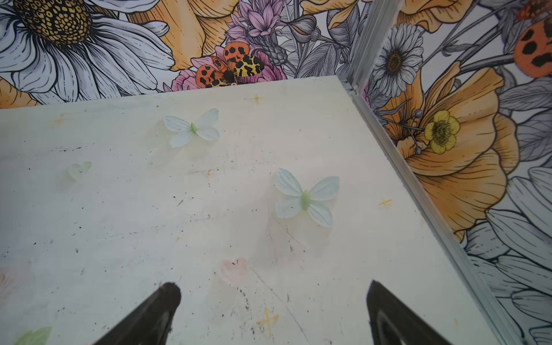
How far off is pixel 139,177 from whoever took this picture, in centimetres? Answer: Approximately 30.1 cm
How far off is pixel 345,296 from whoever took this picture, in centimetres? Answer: Approximately 22.9 cm
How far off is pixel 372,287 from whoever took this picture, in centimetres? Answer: Approximately 8.8 cm
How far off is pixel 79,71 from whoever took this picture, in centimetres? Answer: Approximately 36.7 cm
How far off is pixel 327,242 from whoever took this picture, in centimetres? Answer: Approximately 25.9 cm
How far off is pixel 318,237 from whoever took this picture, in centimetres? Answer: Approximately 26.1 cm
